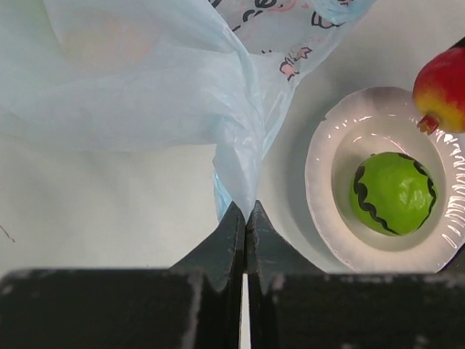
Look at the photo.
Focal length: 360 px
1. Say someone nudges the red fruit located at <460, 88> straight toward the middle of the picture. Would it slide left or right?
left
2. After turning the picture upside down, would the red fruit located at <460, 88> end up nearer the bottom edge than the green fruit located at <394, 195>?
yes
